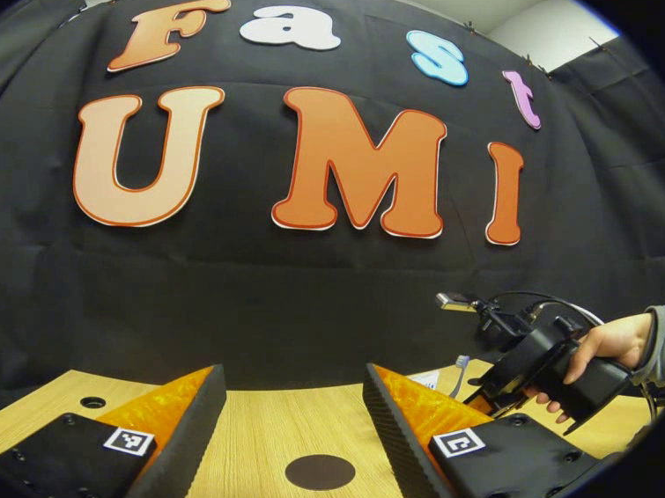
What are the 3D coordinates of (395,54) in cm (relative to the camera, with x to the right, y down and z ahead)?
(19.0, -57.3, 55.9)

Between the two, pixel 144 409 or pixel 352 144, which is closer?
pixel 144 409

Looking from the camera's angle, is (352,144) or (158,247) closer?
(158,247)

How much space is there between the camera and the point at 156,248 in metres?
0.438

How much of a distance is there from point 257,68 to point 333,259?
488 millimetres

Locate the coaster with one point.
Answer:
(320, 472)

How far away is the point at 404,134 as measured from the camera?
0.564 meters

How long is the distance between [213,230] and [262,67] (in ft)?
1.348

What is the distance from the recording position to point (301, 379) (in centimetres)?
56.8

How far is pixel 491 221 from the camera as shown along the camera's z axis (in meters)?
0.681

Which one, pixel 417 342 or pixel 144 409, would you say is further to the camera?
pixel 417 342

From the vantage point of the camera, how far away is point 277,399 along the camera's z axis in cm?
52.5

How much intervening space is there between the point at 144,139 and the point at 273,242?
0.344 m

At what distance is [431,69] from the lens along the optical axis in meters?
0.592

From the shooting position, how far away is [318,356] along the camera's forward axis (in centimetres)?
57.0

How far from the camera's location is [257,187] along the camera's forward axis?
1.590 ft

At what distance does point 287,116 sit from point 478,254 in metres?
0.589

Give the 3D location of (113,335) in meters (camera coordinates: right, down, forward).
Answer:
(-0.442, 0.205, 0.422)
